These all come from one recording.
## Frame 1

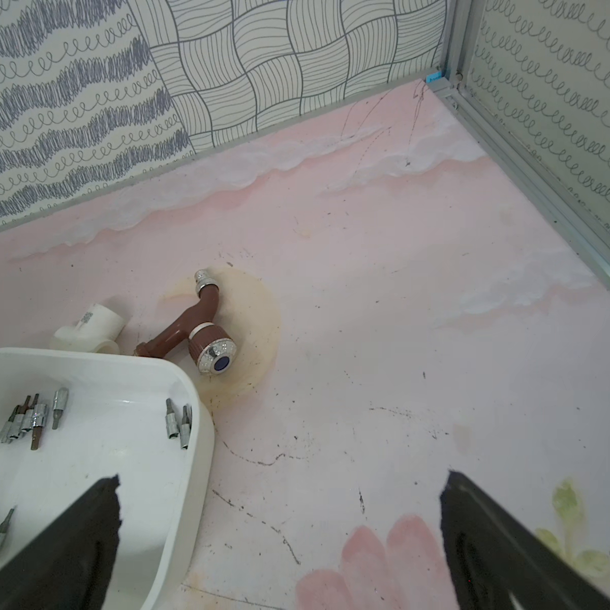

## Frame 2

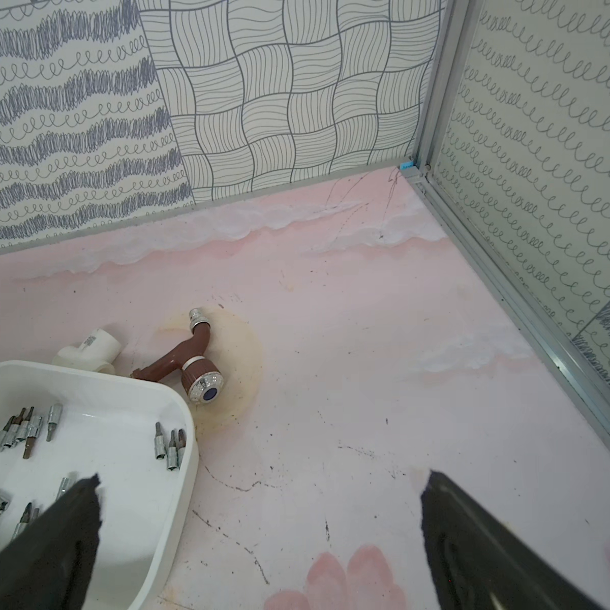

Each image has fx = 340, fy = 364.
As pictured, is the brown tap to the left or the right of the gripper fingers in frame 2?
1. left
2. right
1
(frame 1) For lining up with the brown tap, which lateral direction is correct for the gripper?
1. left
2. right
1
